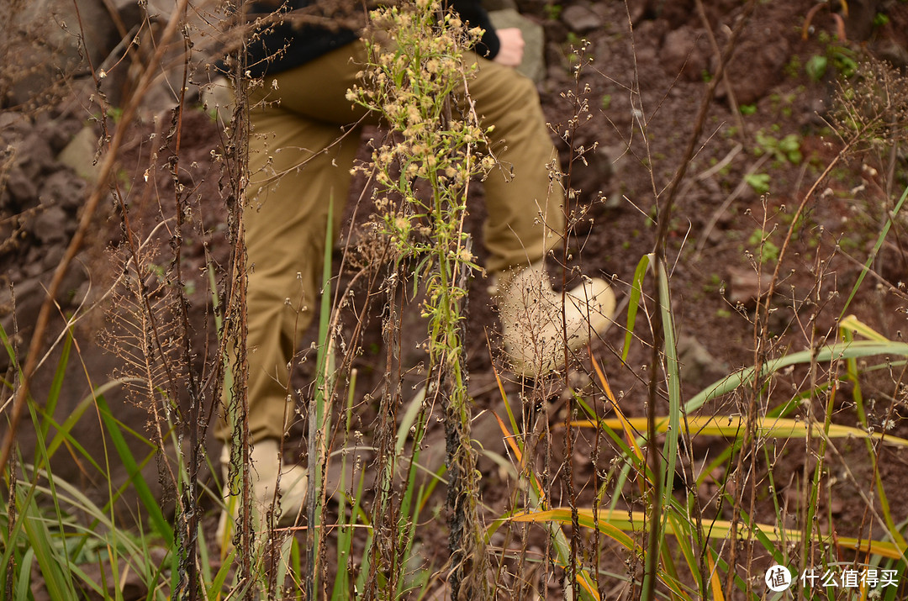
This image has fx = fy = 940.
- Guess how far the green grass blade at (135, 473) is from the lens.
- The depth is 1.42 metres.
